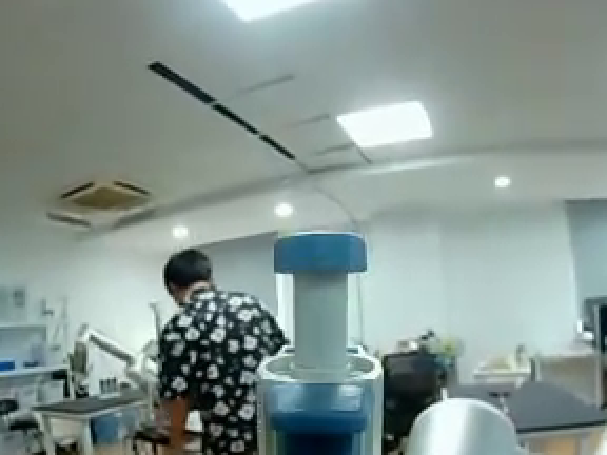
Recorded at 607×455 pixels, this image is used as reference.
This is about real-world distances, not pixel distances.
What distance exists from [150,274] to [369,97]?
14.586ft

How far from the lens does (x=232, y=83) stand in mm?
2557

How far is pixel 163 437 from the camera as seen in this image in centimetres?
182.2

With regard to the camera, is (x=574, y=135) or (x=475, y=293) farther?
(x=475, y=293)

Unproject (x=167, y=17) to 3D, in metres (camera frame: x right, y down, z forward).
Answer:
(-0.624, -1.020, 1.887)

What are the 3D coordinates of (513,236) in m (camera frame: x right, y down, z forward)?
(2.464, 0.020, 4.917)

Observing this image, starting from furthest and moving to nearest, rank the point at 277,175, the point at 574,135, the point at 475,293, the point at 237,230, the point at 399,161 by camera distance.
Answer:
1. the point at 237,230
2. the point at 475,293
3. the point at 277,175
4. the point at 399,161
5. the point at 574,135

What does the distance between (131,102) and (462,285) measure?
4055 millimetres

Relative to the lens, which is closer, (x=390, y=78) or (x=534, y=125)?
(x=390, y=78)

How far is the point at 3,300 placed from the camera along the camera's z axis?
160.12 inches

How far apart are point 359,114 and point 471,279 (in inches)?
113.65

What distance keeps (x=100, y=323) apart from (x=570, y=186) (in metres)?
5.733

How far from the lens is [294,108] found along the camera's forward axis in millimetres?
2945

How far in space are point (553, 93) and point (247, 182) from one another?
2818 mm

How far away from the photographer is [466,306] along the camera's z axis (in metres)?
4.922

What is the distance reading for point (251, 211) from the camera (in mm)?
5033

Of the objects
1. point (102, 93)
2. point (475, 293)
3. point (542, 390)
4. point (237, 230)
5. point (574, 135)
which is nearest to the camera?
point (542, 390)

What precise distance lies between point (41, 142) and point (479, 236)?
4.595 metres

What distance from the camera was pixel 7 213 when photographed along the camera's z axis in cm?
405.4

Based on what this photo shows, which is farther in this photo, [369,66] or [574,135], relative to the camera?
[574,135]

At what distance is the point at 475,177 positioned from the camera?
13.710 feet

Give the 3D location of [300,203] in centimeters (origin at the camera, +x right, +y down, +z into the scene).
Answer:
(-3.3, -26.3, 482.5)

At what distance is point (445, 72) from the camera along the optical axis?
2.520 metres
